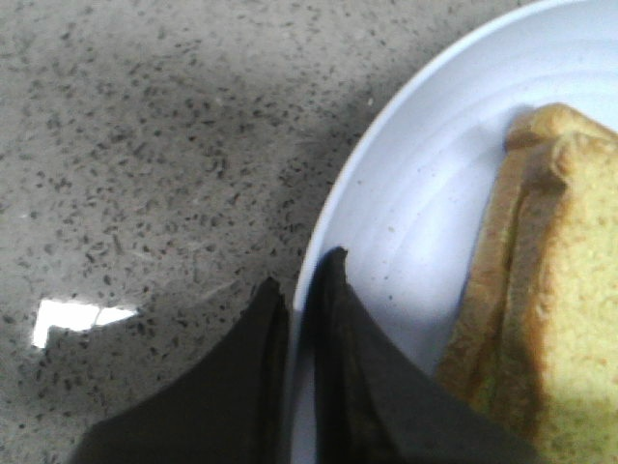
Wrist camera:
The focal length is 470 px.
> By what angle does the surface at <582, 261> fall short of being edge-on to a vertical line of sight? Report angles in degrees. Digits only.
86
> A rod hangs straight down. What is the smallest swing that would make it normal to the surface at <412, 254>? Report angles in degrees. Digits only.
9
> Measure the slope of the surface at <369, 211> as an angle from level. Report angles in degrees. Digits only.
37
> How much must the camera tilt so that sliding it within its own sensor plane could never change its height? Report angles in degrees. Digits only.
9
